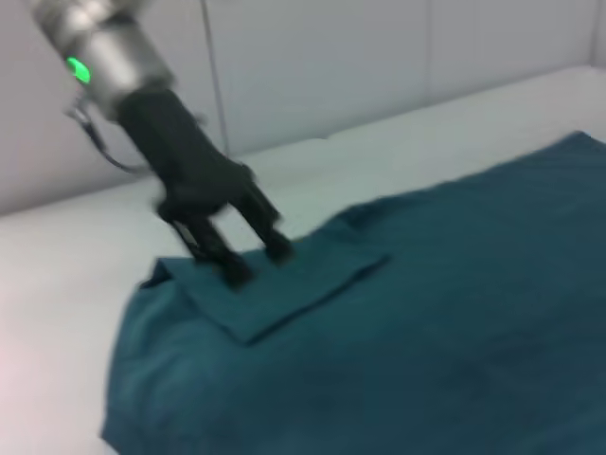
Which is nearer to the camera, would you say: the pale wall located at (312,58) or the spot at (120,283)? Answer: The spot at (120,283).
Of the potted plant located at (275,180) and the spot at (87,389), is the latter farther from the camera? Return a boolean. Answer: Potted plant not visible.
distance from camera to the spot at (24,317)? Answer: ~22.4 inches.
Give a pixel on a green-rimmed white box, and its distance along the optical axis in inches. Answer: Not found.
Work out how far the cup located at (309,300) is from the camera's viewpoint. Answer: Can't see any cup.
